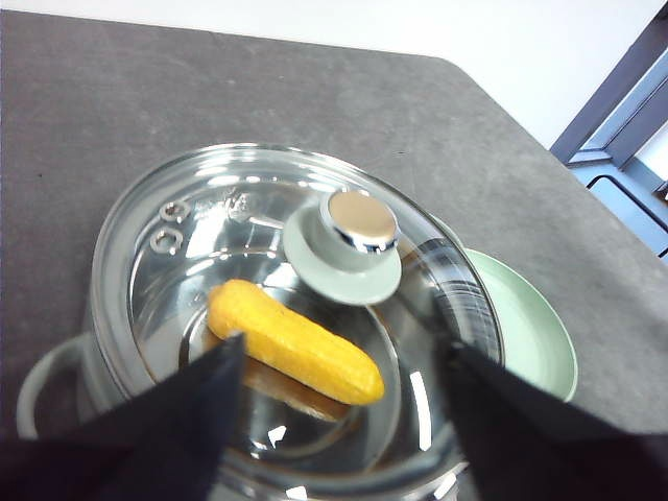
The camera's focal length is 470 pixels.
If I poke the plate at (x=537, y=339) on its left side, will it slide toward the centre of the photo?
no
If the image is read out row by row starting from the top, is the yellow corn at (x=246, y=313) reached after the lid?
yes
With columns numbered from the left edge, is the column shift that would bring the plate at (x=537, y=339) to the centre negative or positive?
negative
